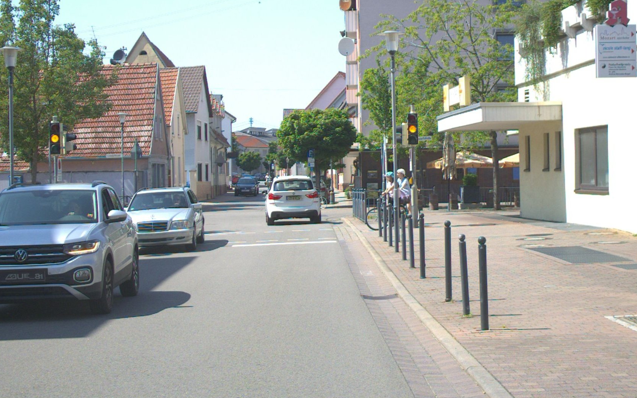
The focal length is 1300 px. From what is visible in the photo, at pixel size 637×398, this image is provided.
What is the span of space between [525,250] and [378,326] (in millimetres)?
11743

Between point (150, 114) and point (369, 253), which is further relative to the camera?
point (150, 114)

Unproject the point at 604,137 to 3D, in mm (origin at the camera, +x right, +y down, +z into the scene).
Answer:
(6730, -1447, 30486)

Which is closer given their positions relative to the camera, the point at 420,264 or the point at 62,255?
the point at 62,255

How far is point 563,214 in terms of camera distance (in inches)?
1348

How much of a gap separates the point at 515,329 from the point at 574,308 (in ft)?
6.65

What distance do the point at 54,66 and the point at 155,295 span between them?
69.5 feet

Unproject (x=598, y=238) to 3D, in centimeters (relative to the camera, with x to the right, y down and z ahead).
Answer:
(587, 82, 2724)

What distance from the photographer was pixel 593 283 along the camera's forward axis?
18.2m

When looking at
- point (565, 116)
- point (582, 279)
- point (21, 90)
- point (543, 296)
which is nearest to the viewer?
point (543, 296)

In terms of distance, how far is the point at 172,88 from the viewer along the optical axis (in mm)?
69309

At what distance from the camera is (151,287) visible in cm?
1910

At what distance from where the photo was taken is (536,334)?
12667 millimetres

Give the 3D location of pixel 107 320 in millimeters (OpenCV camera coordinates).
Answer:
(-2379, 1366, 14701)

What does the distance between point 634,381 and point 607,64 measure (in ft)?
69.4

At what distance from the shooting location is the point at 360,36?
2771 inches

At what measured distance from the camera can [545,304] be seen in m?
15.8

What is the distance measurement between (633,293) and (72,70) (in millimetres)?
24435

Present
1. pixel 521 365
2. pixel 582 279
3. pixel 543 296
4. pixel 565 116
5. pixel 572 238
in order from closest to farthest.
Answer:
pixel 521 365, pixel 543 296, pixel 582 279, pixel 572 238, pixel 565 116

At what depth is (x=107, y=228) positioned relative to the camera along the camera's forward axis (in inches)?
603

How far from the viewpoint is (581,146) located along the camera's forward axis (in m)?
32.3

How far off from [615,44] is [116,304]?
1404cm
